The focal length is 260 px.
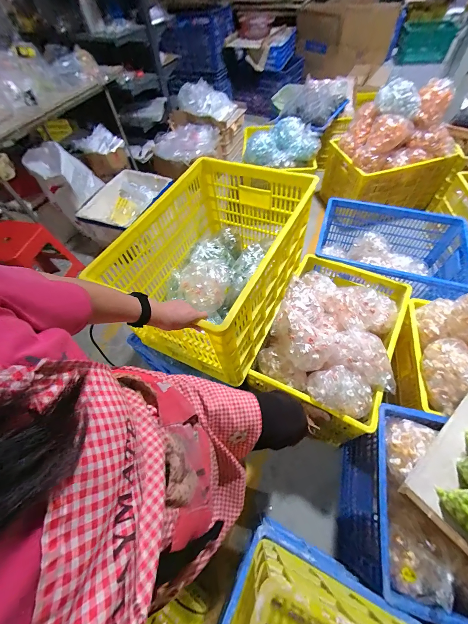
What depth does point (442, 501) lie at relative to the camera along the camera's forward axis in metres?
0.640

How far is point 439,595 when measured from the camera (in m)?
0.574

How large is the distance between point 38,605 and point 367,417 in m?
0.912

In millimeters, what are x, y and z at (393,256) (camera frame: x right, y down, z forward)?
(859, -301, 1402)

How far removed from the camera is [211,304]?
2.748 feet

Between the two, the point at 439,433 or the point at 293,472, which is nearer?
the point at 439,433

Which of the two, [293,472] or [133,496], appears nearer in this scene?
[133,496]

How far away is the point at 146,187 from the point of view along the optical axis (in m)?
1.710

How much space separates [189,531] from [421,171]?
199.3 cm

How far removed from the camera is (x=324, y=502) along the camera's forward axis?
1105 mm

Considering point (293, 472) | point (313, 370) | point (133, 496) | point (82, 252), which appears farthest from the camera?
point (82, 252)

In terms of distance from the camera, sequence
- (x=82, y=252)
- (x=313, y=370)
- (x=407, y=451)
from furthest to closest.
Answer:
(x=82, y=252) > (x=313, y=370) > (x=407, y=451)

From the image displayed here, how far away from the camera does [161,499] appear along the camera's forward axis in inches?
10.13

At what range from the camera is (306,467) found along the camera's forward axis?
107.6cm

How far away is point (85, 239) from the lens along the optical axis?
1657 millimetres

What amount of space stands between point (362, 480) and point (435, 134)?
1764 millimetres

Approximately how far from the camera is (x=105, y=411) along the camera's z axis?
0.204 meters

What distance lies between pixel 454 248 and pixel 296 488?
1303 mm

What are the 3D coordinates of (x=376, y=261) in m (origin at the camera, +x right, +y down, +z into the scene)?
(0.713, -0.252, 1.306)

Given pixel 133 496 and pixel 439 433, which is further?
pixel 439 433

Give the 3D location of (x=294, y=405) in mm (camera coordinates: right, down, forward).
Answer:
(140, 217, 606)

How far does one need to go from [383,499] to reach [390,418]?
0.825 feet

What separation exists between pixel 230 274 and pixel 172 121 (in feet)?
5.756
